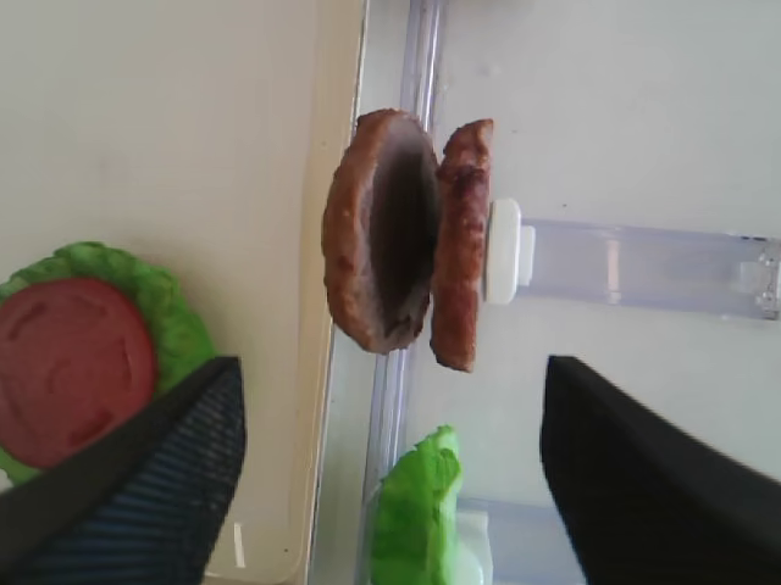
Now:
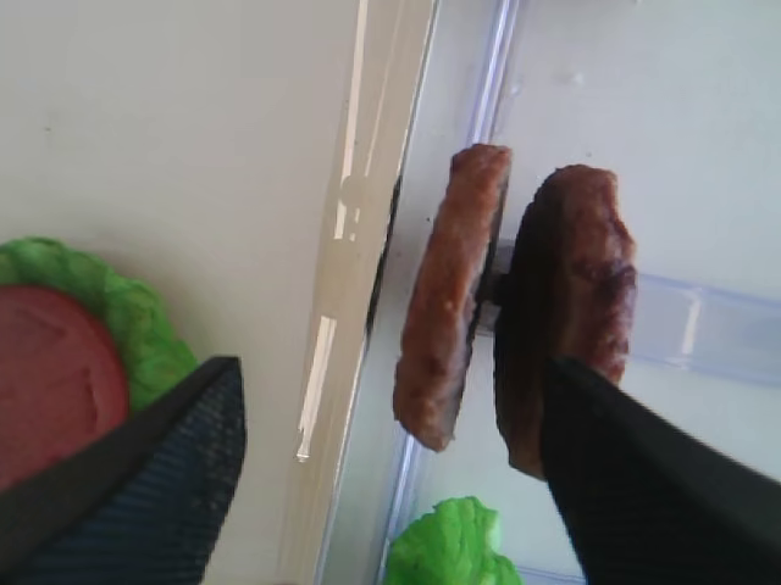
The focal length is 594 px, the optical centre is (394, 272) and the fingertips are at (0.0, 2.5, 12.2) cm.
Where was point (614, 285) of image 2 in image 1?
[465, 182]
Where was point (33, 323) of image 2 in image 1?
[83, 306]
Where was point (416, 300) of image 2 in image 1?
[327, 216]
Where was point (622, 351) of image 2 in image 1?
[478, 231]
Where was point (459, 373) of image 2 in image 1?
[364, 270]
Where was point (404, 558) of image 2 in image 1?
[394, 494]
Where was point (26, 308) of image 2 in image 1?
[77, 295]
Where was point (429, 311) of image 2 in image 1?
[335, 221]
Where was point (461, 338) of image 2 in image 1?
[361, 239]
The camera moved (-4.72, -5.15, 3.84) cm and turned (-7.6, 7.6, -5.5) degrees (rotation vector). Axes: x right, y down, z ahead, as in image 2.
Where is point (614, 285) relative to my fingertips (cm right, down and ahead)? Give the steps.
In image 1: (465, 182)
Lens distortion: small
Corrected for the turn = (465, 182) rotated by (7.6, -7.6, 5.5) degrees = (399, 104)
Shift in x = 399 - 614 = -215 px
Pixels from centre = 399 - 394 = 5 px
Depth = (focal length × move right - pixels from centre × move ahead) / shift = (594 × (-4.72) - 5 × 3.84) / (-215) = (-2803.68 - 19.2) / (-215) = -2822.88 / (-215) = 13.1 cm
Right of the camera = (x - centre x) × depth / focal length = (614 - 394) × 13.1 / 594 = 4.9 cm
Down from the camera = (y - centre y) × depth / focal length = (285 - 272) × 13.1 / 594 = 0.3 cm
Offset = (right, down, depth) - fingertips = (4.9, 0.3, 13.1) - (0.0, 2.5, 12.2) = (4.9, -2.2, 0.9) cm
If I closed now, would that point be between the fingertips? no
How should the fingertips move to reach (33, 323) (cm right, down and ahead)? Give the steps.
In image 1: (83, 306)
Lens distortion: small
Corrected for the turn = (83, 306) rotated by (7.6, -7.6, 5.5) degrees = (-25, 190)
Shift in y = 190 - 323 = -133 px
Pixels from centre = 190 - 272 = -82 px
Depth = (focal length × move down - pixels from centre × move ahead) / shift = (594 × (-5.15) - (-82) × 3.84) / (-133) = (-3059.1 - (-314.88)) / (-133) = -2744.22 / (-133) = 20.6 cm
Right of the camera = (x - centre x) × depth / focal length = (33 - 394) × 20.6 / 594 = -12.5 cm
Down from the camera = (y - centre y) × depth / focal length = (323 - 272) × 20.6 / 594 = 1.8 cm
Offset = (right, down, depth) - fingertips = (-12.5, 1.8, 20.6) - (0.0, 2.5, 12.2) = (-12.5, -0.7, 8.4) cm
If I closed now, would that point be between the fingertips? no
